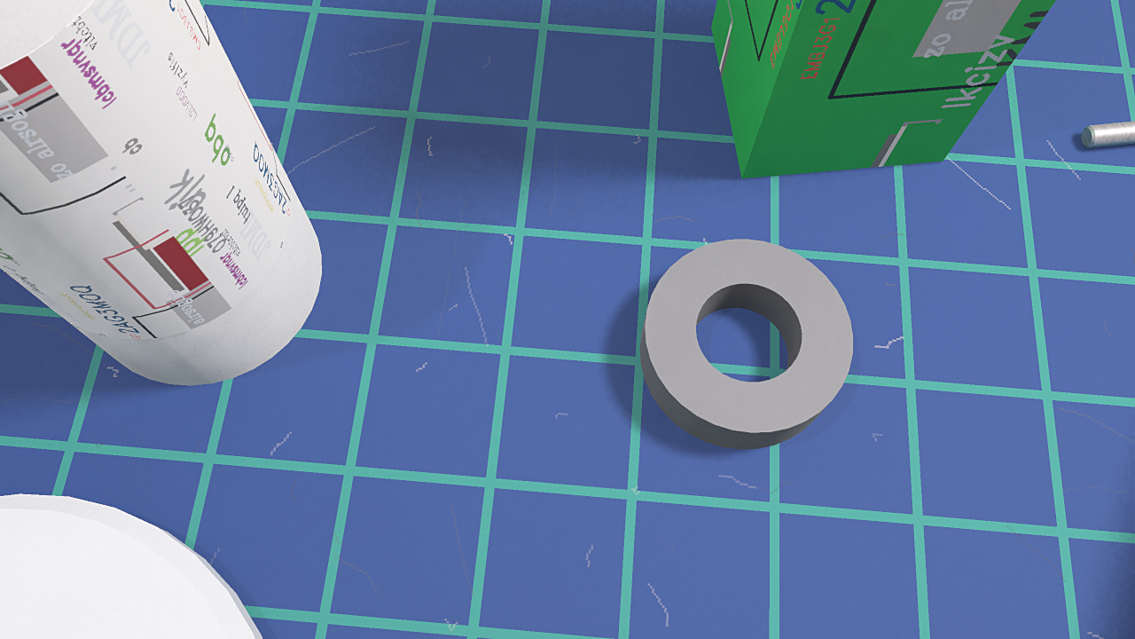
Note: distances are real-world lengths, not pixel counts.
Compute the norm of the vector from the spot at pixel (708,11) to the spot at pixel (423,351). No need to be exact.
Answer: Roughly 0.17 metres.
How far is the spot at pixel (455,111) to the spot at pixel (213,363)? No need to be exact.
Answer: That's roughly 0.12 metres.
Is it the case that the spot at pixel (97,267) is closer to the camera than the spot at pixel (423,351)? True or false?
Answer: True.
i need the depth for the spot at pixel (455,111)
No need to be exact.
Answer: Estimated at 0.34 metres.
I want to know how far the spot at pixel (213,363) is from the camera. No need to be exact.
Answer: Close to 0.28 metres.
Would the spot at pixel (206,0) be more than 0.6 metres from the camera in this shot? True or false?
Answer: False.
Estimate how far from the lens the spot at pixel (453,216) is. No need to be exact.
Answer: About 0.32 metres.
